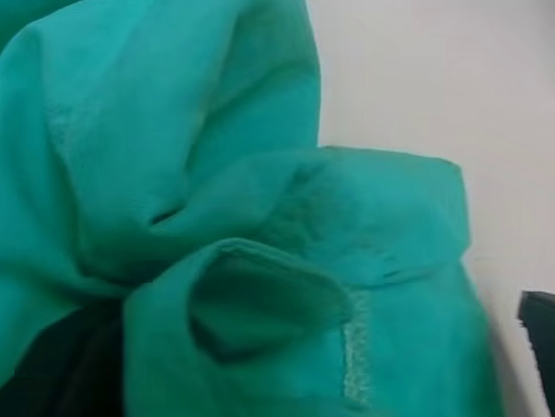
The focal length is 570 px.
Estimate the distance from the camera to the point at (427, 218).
102 millimetres
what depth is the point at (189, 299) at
77 millimetres
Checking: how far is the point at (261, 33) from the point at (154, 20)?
19 millimetres
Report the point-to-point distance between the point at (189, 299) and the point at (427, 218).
48 millimetres
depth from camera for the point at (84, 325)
73 millimetres
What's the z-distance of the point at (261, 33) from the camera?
98 millimetres
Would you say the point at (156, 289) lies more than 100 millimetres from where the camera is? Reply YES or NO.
NO
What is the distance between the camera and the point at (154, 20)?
87 millimetres
